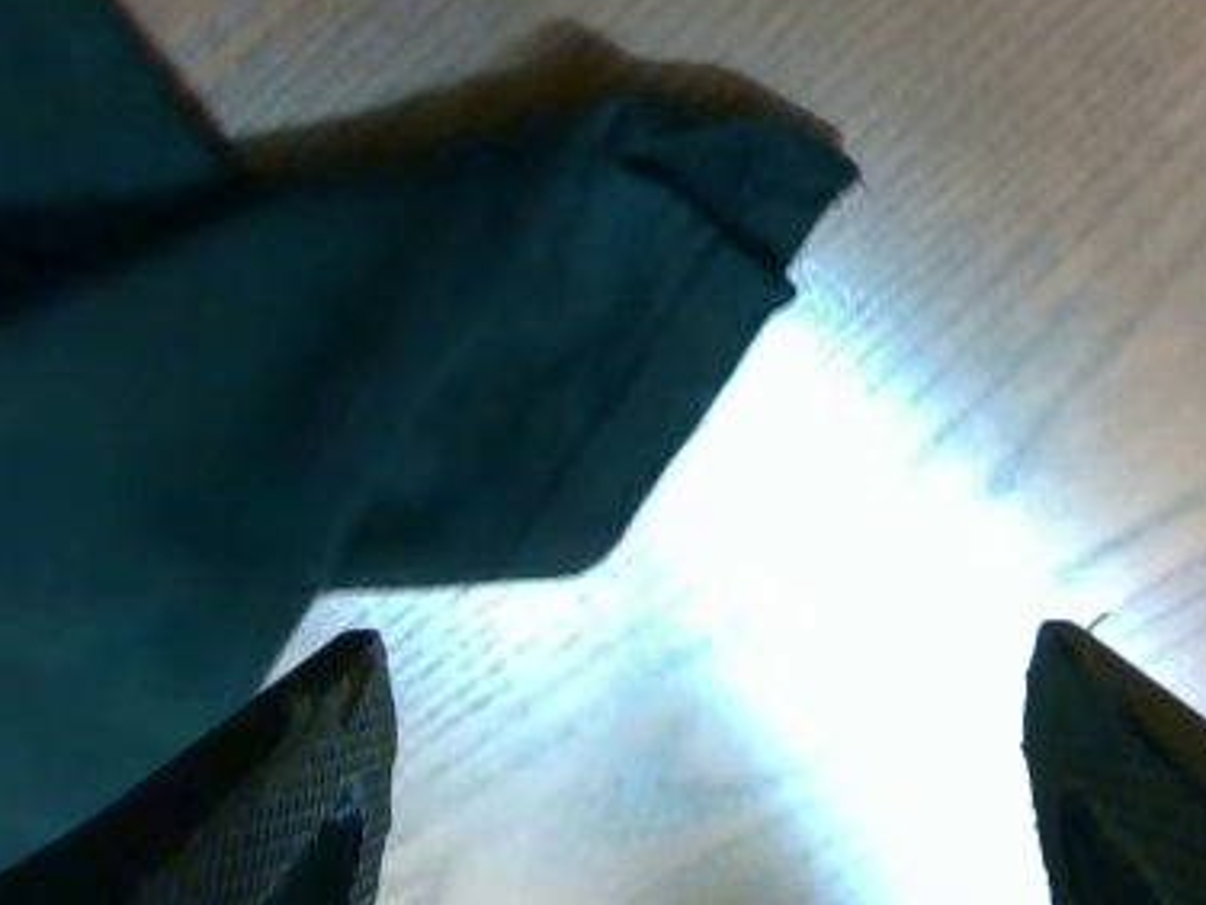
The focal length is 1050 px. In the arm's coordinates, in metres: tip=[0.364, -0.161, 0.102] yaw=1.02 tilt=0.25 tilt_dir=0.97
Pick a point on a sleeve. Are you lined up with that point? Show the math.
Sleeve: pixel (617, 306)
Spot straight below the gripper: (557, 264)
Error right in the picture ≈ 0.011 m
Error up in the picture ≈ -0.011 m
Picture right, in the arm's axes = (cos(yaw), sin(yaw)) = (cos(1.02), sin(1.02)) = (0.523, 0.852)
Picture up, in the arm's axes = (-sin(yaw), cos(yaw)) = (-0.852, 0.523)
Move = error right × picture right + error up × picture up = 0.011 × (0.523, 0.852) + (-0.011) × (-0.852, 0.523) = (0.015, 0.004) m
Goal = tip + move = (0.364, -0.161) + (0.015, 0.004) = (0.379, -0.157) m
Distance to move = √(0.015² + 0.004²) = 0.016 m
Lined up (within 0.02 m)? 0.016 < 0.02, so yes
